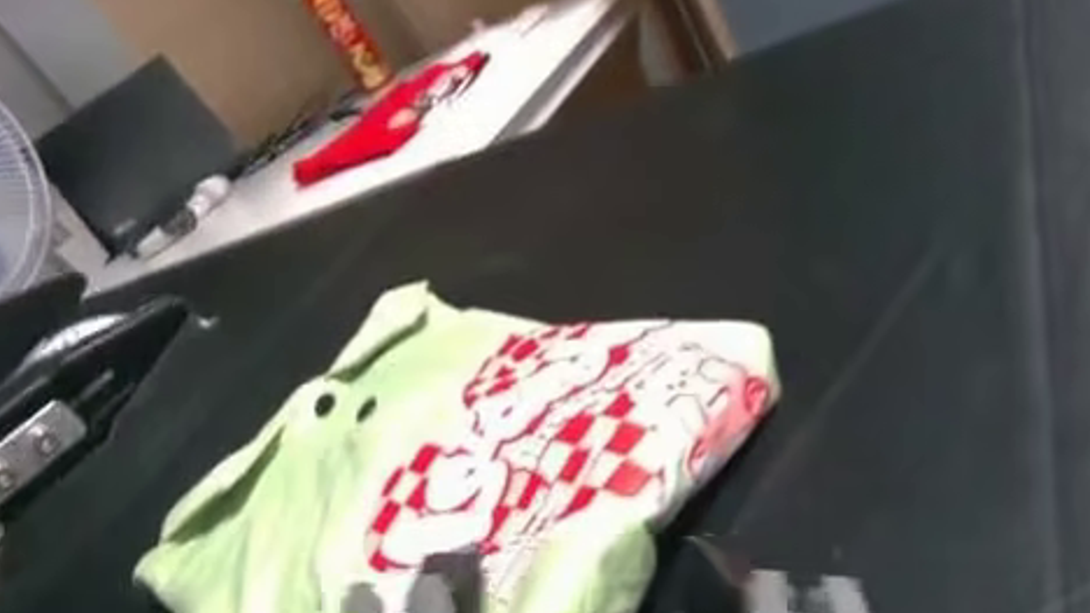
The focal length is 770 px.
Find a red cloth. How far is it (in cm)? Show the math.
Pixel: (387, 124)
Edge pixels: (311, 182), (481, 52)
Apparent size = √((481 - 311)² + (182 - 52)²) = 214 px
Real size ≈ 28.9 cm
Distance from the camera = focal length · real size / apparent size = 770 · 28.9 / 214 = 104.0 cm
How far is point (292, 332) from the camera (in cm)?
62.9
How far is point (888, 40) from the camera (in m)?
0.444
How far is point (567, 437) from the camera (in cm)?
26.4
